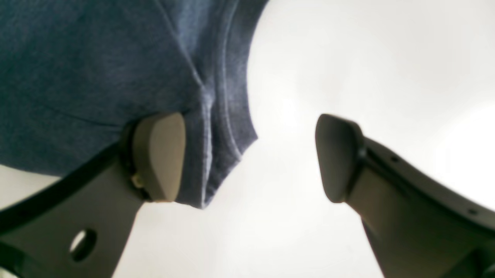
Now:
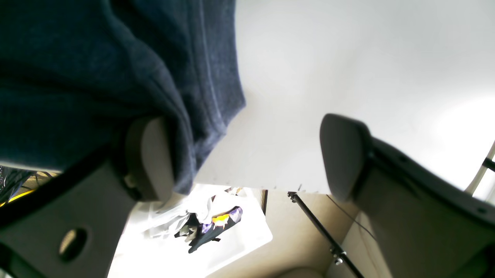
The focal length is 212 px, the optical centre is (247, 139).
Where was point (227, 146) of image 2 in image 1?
[250, 256]
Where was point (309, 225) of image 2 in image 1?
out of view
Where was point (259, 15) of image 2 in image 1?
[260, 166]
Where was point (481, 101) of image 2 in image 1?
[478, 174]
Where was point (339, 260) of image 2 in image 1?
out of view
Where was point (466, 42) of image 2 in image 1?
[439, 137]
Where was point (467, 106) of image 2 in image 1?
[465, 181]
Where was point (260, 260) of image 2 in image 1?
out of view
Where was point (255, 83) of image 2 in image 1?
[264, 207]
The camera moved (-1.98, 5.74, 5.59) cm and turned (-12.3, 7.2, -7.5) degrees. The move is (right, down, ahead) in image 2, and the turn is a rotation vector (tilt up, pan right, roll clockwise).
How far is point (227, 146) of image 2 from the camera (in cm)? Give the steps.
Match in image 1: (250, 256)
Lens distortion: small
With the camera's turn undone = (250, 256) rotated by (12.3, -7.2, 7.5) degrees = (213, 201)
Disparity in y = 201 − 146 = 55 px
Pixels from centre = 201 − 139 = 62 px
Depth = (focal length × move down − pixels from centre × move ahead) ÷ disparity = (212 × 5.74 − 62 × 5.59) ÷ 55 = (1216.88 − 346.58) ÷ 55 = 870.3 ÷ 55 = 15.8 cm
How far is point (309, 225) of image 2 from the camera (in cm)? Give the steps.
Match in image 1: out of view, so can't triangulate
Depth by eye ≈ 117.7 cm
